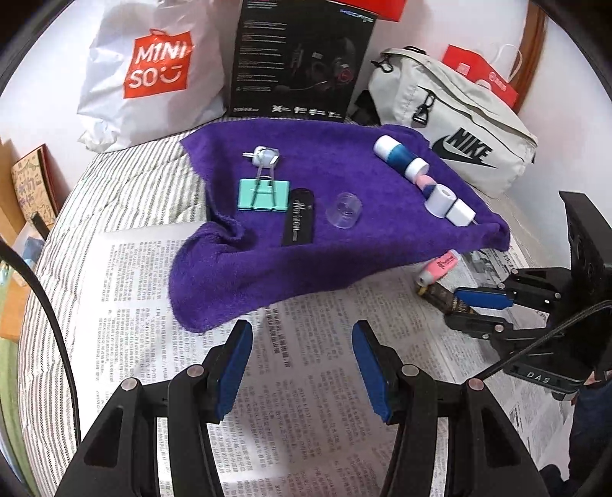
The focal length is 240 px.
1. Depth check: is the bed at <126, 184> in front of the towel at <337, 245> from the camera's point of view?
No.
2. nearer the camera? the spot at <271, 80> or the binder clip at <263, 195>
The binder clip at <263, 195>.
3. Estimate the distance from the camera to the spot at <209, 328>. A rough figure will do. Don't use digits.
Fourteen centimetres.
